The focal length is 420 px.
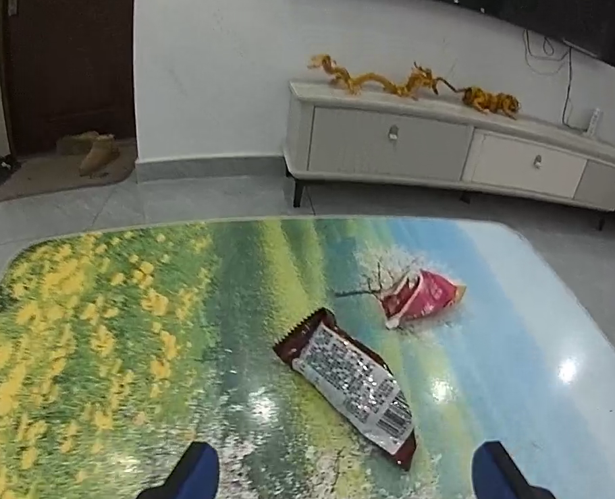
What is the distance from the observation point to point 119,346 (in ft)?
0.89

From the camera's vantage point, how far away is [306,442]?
21.8 cm

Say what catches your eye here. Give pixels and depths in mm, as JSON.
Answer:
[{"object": "crumpled red wrapper", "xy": [420, 299], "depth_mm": 297}, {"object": "table", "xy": [82, 353], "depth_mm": 263}]

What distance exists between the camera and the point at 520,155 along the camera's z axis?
4.761ft

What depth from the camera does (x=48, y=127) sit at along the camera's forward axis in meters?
1.91

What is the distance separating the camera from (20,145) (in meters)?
1.92

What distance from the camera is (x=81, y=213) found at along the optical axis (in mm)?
1398

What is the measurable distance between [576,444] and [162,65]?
63.49 inches

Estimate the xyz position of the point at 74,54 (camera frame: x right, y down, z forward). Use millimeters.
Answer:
(-1205, -1076, 1744)

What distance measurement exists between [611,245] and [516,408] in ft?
6.17

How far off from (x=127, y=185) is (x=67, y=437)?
1559mm

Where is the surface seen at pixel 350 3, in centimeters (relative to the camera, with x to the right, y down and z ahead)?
(12.8, -92.1, 133.5)

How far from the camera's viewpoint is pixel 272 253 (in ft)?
1.24

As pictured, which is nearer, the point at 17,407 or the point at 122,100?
the point at 17,407

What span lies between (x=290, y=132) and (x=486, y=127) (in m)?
0.70

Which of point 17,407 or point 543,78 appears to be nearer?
point 17,407

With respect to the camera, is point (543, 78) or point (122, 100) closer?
point (543, 78)

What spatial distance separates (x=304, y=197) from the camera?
1530mm
